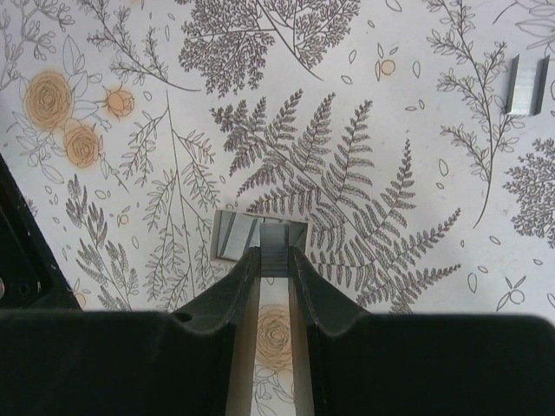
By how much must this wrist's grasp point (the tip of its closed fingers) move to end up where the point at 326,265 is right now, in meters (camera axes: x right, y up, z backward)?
(0.028, -0.010, -0.038)

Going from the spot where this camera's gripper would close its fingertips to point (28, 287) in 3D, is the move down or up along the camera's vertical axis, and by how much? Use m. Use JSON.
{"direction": "down", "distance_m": 0.033}

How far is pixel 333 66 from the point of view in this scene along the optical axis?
0.595ft

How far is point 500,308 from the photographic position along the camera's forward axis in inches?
6.61

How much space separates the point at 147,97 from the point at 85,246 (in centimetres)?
10.7

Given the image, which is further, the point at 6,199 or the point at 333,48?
the point at 6,199

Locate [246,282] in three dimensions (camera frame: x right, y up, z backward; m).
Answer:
(-0.009, -0.021, -0.101)

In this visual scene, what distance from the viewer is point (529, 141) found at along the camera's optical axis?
0.529 ft

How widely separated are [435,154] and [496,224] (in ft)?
0.148

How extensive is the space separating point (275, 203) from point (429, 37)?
116 millimetres

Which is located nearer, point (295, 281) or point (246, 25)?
point (295, 281)

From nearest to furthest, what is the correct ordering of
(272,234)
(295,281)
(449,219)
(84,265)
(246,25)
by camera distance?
(295,281) → (272,234) → (449,219) → (246,25) → (84,265)

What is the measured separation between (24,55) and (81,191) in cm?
10.2

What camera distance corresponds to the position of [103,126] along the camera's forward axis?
21.7cm

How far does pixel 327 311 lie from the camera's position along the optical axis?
0.260 feet

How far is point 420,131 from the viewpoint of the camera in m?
0.173

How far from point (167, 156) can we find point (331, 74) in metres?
0.107

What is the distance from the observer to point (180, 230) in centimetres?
20.8

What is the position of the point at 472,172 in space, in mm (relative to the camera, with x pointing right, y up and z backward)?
(96, 20, -168)

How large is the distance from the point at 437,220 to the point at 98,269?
0.209 metres

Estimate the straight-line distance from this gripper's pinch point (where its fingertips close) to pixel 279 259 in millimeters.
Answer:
4

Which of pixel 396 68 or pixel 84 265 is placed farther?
pixel 84 265

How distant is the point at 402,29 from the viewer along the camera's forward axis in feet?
0.565

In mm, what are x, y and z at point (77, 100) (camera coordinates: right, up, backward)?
(-131, 73, -221)

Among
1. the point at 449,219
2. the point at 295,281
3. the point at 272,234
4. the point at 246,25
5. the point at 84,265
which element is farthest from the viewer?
the point at 84,265

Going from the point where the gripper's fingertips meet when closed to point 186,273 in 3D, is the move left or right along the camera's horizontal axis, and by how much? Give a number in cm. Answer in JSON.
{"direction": "left", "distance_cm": 5.5}

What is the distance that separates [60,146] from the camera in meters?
0.226
